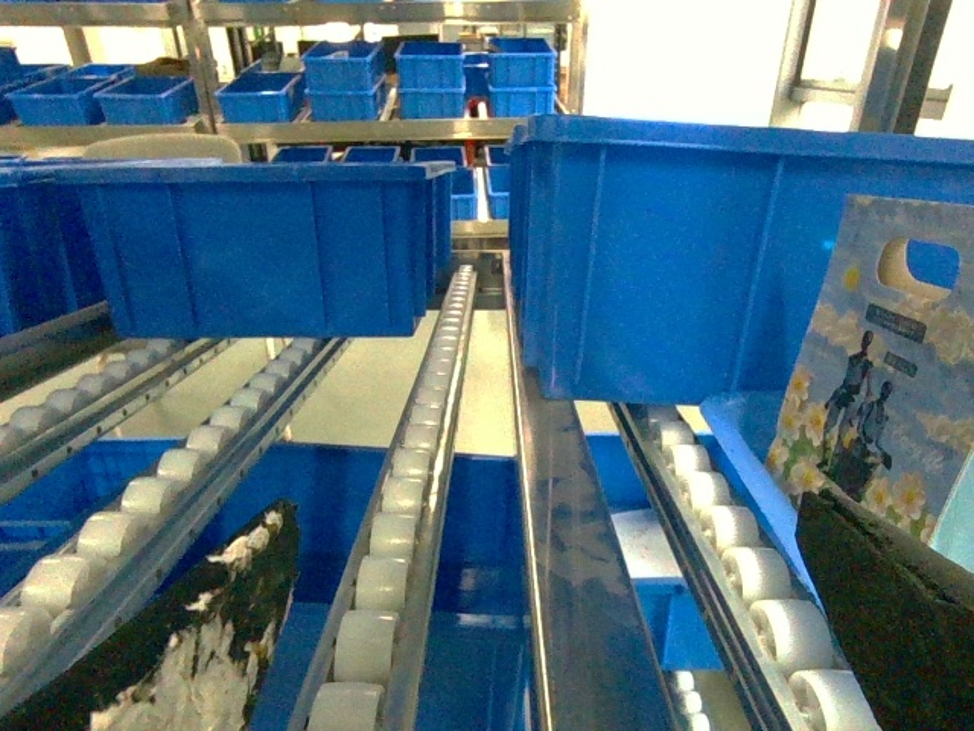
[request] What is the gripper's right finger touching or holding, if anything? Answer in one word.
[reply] Bag
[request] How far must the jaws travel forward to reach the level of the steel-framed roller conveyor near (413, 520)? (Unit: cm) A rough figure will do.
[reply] 17 cm
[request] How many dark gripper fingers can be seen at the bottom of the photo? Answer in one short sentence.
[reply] There are two dark gripper fingers.
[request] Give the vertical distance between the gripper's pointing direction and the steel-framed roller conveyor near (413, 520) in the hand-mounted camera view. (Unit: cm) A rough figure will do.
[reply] 16 cm down
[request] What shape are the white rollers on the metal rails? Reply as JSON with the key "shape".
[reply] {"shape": "cylindrical"}
